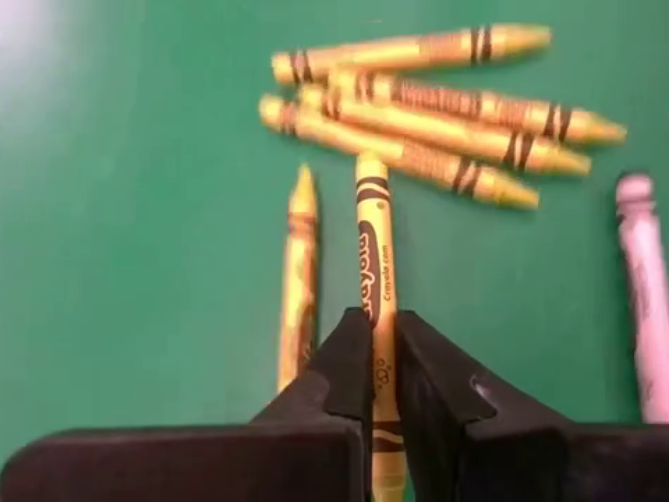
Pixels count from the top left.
Order the yellow crayon at 372,265 and the spot at 124,322 by distance to the camera: which is closest? -> the yellow crayon at 372,265
Figure out whether the spot at 396,173 or the pink crayon at 646,293 is nearer the camera. -> the pink crayon at 646,293
If I'm looking through this camera, how far away is the spot at 630,116 in centimeters? -> ~13.9 cm
Work out how far the spot at 48,458 is from the camera's viewpoint. I need it in centimeters. -> ~3.5 cm
what is distance of the spot at 317,117 to the camera
I need it in centimeters. -> ~15.1 cm
